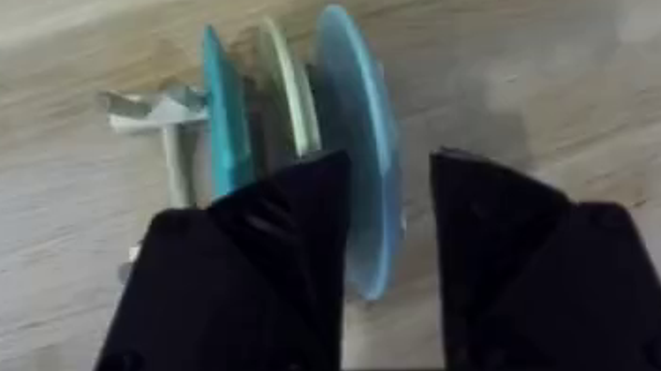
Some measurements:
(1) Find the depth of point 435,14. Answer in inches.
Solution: around 13.2 inches
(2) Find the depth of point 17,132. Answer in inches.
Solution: around 13.0 inches
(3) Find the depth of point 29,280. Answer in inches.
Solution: around 13.1 inches
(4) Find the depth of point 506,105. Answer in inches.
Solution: around 13.3 inches
